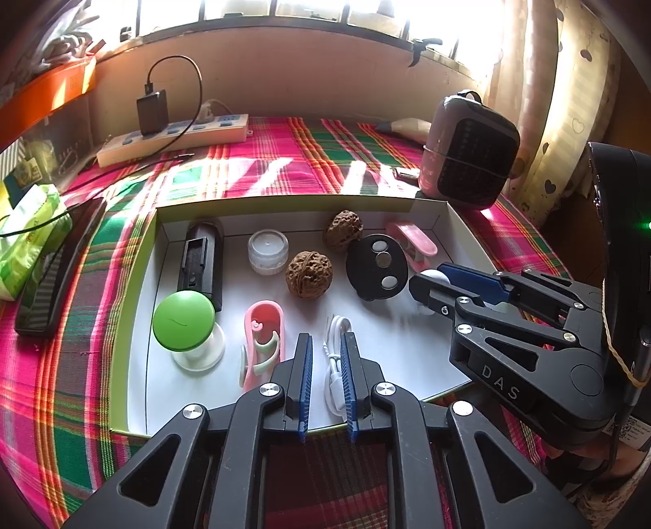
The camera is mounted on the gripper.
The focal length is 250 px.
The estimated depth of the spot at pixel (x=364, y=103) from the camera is 438 millimetres.
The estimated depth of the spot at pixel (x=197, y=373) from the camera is 116 millimetres.
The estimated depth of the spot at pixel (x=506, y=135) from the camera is 189 millimetres.
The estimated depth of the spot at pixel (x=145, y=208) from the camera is 193 millimetres.
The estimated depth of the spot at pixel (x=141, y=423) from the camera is 85 millimetres.
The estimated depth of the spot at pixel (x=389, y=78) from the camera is 397 millimetres.
